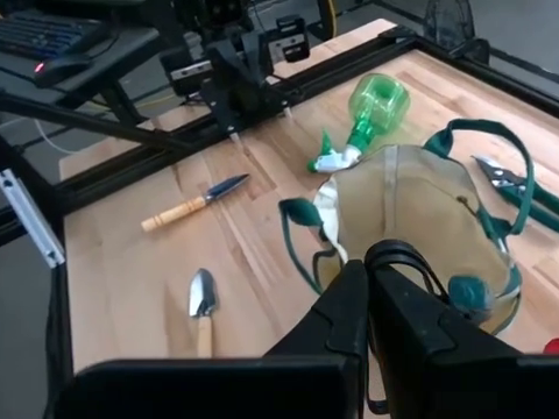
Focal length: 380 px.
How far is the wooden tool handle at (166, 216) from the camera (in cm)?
52.2
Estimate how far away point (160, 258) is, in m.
0.523
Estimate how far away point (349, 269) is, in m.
0.097
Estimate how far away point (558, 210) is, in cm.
45.0
